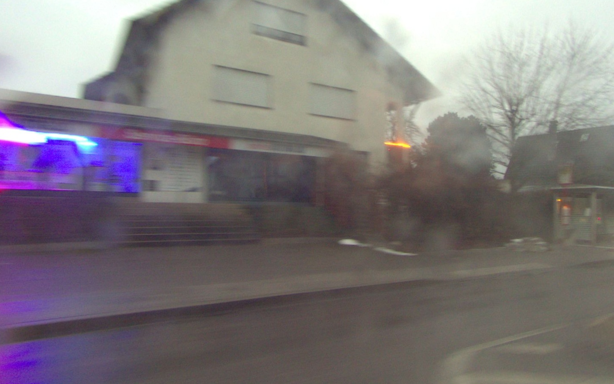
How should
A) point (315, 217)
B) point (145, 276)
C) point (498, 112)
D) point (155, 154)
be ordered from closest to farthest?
point (145, 276) → point (155, 154) → point (315, 217) → point (498, 112)

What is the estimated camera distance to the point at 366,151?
19860mm

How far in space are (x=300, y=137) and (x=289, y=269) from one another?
31.2 feet

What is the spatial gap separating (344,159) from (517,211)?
1024cm

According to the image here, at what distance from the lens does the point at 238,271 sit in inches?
366

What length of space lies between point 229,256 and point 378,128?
1145 cm

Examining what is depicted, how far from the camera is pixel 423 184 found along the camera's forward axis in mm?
15272

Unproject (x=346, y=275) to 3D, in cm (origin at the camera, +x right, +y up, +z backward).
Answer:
(83, -171, -891)

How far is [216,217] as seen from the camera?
14.4 m

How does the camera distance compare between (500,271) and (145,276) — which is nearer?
(145,276)

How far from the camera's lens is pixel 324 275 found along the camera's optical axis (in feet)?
29.7

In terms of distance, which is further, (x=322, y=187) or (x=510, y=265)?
(x=322, y=187)

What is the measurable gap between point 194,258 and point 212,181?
559 cm

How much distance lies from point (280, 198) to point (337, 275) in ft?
28.9

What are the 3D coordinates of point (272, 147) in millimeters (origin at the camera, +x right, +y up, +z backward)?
(-1296, 1623, -16013)

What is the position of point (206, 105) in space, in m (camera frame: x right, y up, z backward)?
(-3.82, 3.16, -16.01)

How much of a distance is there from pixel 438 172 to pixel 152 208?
1027 cm

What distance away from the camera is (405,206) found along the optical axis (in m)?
16.0

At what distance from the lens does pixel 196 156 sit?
15715 mm

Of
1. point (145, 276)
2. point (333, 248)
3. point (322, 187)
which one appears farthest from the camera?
point (322, 187)

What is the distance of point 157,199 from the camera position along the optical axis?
14930 mm

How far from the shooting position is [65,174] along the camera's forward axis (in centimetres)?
1384

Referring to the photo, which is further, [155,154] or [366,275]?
[155,154]
